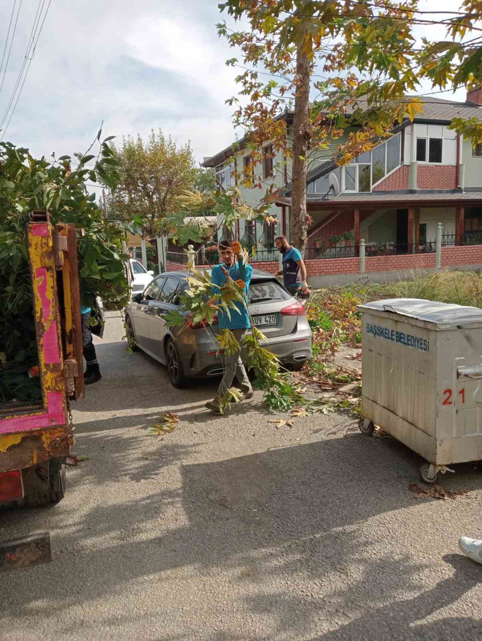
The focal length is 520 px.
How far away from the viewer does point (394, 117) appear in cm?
675

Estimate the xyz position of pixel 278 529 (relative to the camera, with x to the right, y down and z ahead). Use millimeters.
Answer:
(261, 1476, 3701)

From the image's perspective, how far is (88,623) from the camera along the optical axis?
282 cm

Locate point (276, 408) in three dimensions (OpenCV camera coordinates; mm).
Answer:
(438, 1080, 6414)

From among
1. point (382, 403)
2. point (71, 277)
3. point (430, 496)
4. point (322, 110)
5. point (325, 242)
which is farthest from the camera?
point (325, 242)

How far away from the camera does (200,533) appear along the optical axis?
368cm

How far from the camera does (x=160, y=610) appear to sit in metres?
2.90

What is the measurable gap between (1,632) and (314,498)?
7.58 feet

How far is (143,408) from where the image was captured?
668 cm

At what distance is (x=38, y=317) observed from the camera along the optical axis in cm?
287

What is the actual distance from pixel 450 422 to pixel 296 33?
3.66 metres

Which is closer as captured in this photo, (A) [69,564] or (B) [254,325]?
(A) [69,564]

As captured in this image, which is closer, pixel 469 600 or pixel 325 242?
pixel 469 600

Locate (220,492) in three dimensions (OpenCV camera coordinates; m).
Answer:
(-0.17, 1.41, 4.30)

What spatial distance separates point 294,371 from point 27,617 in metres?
5.47

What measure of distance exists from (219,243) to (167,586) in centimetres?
403

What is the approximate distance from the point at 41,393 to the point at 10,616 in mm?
1230

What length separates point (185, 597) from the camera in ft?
9.85

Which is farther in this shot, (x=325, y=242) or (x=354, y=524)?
(x=325, y=242)

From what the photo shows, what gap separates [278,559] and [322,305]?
930 centimetres

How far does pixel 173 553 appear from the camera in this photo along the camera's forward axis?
345 centimetres

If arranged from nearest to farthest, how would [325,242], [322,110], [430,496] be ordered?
[430,496], [322,110], [325,242]

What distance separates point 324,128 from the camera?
35.8 ft
